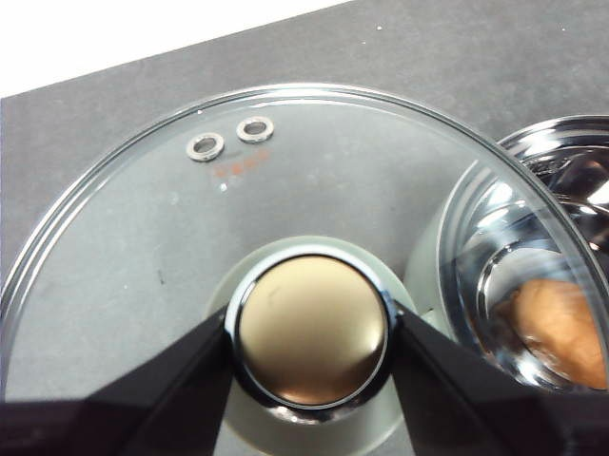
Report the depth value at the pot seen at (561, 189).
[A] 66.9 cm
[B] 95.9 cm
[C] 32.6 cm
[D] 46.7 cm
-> [C] 32.6 cm
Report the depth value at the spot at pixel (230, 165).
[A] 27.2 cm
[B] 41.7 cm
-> [B] 41.7 cm
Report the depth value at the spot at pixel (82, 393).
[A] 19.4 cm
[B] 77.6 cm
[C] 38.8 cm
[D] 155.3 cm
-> [C] 38.8 cm
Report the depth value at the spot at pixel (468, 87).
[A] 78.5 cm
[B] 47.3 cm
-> [B] 47.3 cm
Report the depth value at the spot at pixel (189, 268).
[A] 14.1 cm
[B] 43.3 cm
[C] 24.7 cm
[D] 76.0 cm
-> [B] 43.3 cm
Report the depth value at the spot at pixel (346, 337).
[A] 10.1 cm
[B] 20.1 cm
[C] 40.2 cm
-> [A] 10.1 cm
